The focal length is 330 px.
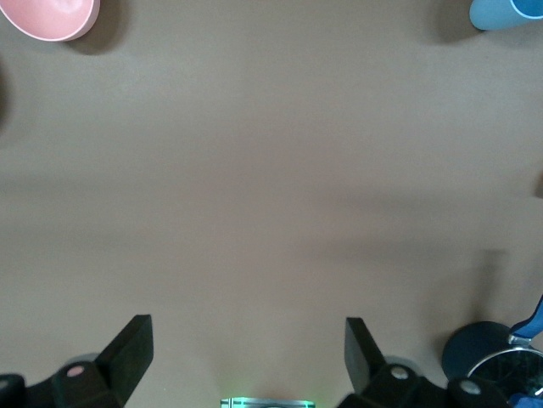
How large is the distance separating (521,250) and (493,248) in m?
0.052

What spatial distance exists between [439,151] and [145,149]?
488 mm

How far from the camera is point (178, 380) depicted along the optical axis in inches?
26.21

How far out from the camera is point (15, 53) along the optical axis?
1.651 ft

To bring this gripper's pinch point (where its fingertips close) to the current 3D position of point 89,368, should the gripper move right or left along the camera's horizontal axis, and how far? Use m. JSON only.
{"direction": "left", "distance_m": 0.050}

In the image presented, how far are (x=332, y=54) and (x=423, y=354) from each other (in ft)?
1.926

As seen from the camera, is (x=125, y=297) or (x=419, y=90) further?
(x=125, y=297)

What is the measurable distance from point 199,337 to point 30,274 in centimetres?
33.5

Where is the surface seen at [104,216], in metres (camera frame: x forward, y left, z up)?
(0.573, 0.296, -0.019)

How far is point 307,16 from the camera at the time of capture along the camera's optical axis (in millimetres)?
490

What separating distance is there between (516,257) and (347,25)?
0.506 m

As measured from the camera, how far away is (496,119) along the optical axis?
0.532 m

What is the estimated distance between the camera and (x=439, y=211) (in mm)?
572

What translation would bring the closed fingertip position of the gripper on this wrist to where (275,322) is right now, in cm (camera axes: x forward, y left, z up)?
(46.6, -1.4, -16.5)

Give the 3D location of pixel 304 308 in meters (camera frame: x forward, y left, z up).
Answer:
(0.622, -0.058, -0.196)

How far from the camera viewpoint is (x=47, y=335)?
0.636m

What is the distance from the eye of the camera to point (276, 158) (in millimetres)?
545

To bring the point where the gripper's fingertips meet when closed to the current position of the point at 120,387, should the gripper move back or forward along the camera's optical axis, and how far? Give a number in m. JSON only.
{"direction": "back", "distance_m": 0.046}

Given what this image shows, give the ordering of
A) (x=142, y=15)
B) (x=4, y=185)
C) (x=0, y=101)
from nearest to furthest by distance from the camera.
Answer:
1. (x=142, y=15)
2. (x=0, y=101)
3. (x=4, y=185)

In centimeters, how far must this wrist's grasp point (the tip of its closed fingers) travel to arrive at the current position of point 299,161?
40.9

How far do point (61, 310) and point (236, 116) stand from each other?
496 millimetres

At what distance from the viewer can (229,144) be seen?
0.538 meters

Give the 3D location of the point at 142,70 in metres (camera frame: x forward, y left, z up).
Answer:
(0.509, 0.204, 0.211)

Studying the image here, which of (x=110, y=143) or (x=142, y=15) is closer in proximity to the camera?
(x=142, y=15)

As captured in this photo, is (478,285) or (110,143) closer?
(110,143)

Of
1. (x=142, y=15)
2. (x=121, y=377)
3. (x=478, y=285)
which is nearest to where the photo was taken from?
(x=121, y=377)

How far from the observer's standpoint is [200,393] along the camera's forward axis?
0.675m
